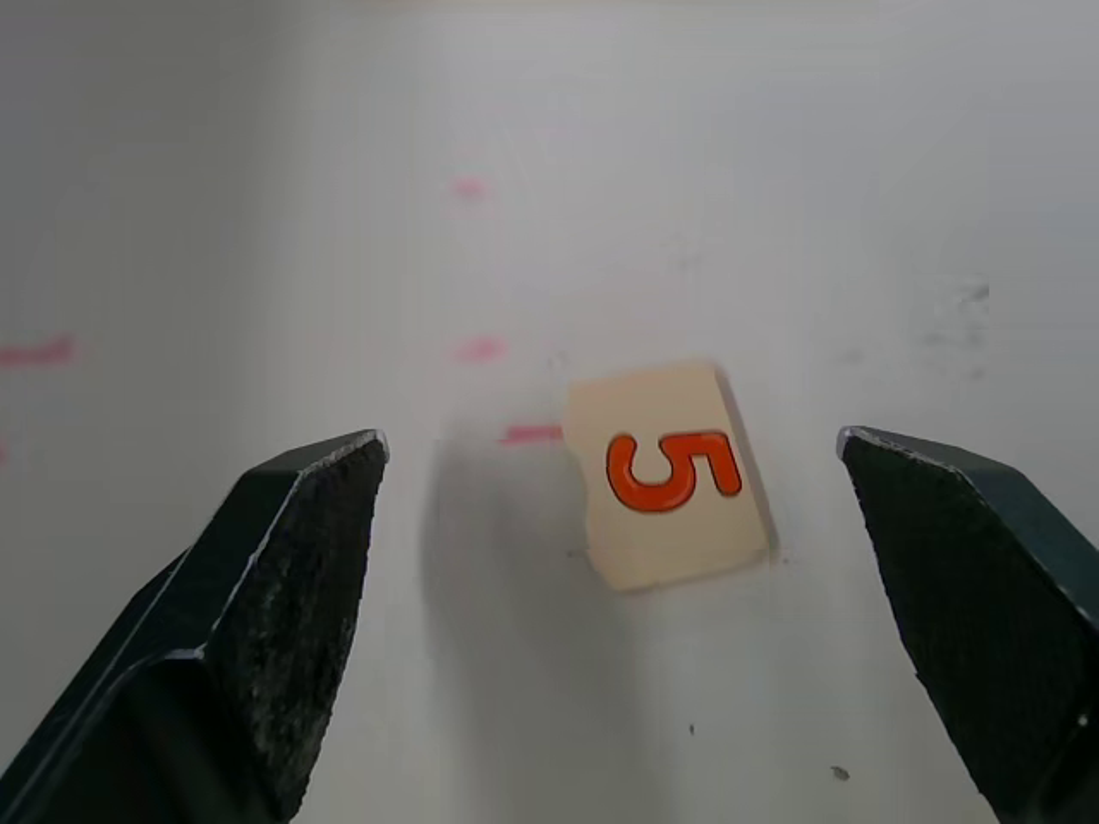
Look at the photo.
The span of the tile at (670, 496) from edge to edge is 0.03m.
